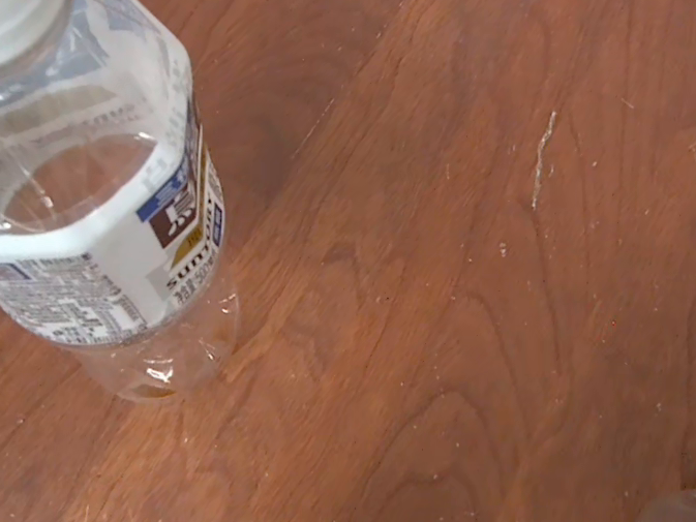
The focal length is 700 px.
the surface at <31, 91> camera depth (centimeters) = 11
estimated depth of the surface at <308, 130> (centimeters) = 33
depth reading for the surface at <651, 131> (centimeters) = 35
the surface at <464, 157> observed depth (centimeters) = 33
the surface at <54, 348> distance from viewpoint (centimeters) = 29
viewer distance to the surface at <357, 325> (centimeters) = 30
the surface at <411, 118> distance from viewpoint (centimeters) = 33
